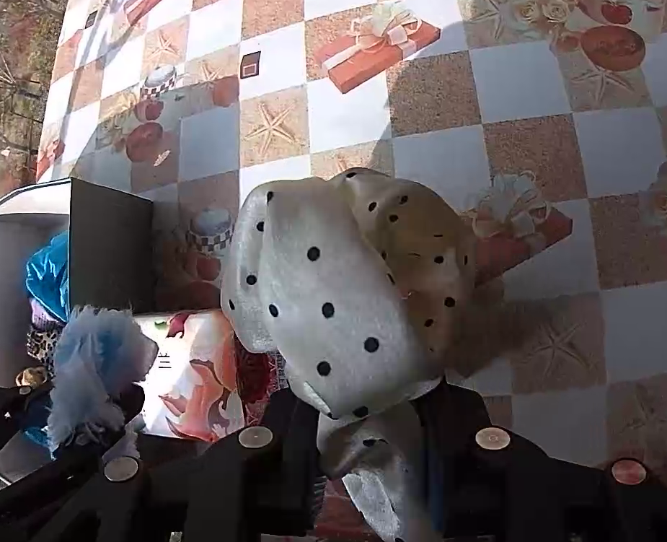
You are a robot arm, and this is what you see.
<question>Check whether pixel [417, 22] lies at a greater depth than pixel [34, 291].</question>
<answer>no</answer>
<question>Let me check the distance from pixel [417, 22] to pixel [352, 366]. (in centimeters)</question>
<answer>31.6 cm</answer>
<question>What is the depth value of pixel [352, 366] in centimeters?</question>
<answer>8.4 cm</answer>
<question>Find the depth of pixel [87, 225]. (in centimeters)</question>
<answer>31.4 cm</answer>
<question>Give me the range from the camera to pixel [641, 411]. (in centimeters)</question>
<answer>23.7 cm</answer>
